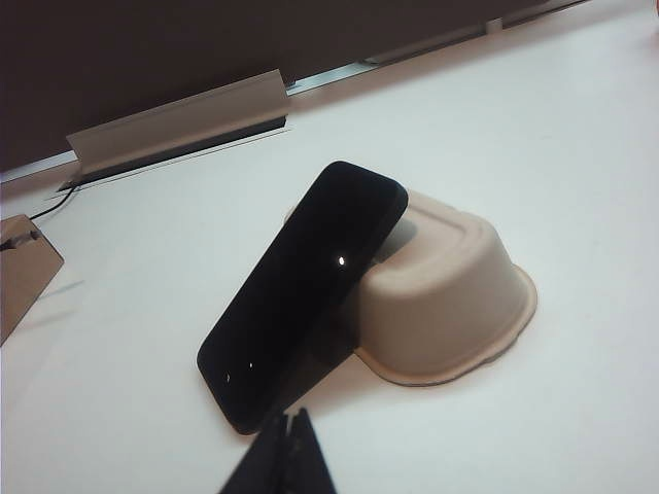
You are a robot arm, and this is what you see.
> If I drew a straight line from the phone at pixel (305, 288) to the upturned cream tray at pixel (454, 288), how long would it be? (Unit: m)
0.080 m
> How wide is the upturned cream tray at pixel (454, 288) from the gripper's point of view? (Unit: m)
0.085 m
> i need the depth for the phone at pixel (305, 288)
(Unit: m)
0.259 m
